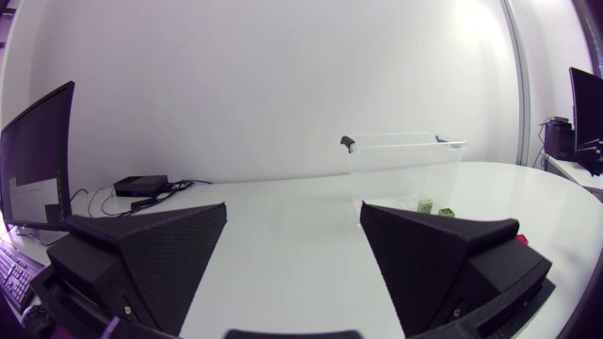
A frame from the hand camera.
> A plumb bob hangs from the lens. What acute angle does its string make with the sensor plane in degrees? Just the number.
16
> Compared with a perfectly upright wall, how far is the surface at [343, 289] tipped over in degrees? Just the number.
90
